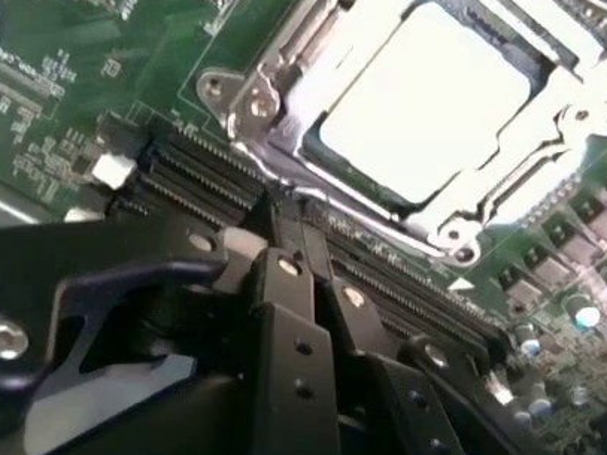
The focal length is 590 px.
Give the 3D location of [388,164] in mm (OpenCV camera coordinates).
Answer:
(23, -17, 166)

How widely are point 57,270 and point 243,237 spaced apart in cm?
5.4

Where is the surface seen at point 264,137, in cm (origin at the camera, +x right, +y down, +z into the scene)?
(-1.1, -2.4, 16.3)

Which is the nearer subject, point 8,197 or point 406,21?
point 406,21

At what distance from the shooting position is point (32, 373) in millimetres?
64

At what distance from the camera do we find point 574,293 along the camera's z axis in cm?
20.3

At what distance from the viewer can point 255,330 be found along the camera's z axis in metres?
0.094

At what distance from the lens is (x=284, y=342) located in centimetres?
9.0

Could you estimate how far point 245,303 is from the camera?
0.361 feet

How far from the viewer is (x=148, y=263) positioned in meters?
0.096

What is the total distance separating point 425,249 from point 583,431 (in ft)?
0.388

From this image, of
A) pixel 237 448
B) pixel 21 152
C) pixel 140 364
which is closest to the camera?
pixel 237 448

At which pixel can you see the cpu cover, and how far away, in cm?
[574,44], 15.7 cm

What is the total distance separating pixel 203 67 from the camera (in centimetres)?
15.7

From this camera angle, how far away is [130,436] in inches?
2.66

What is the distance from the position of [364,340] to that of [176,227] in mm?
41

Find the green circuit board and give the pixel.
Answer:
(69, 51)

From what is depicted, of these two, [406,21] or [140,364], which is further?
[406,21]
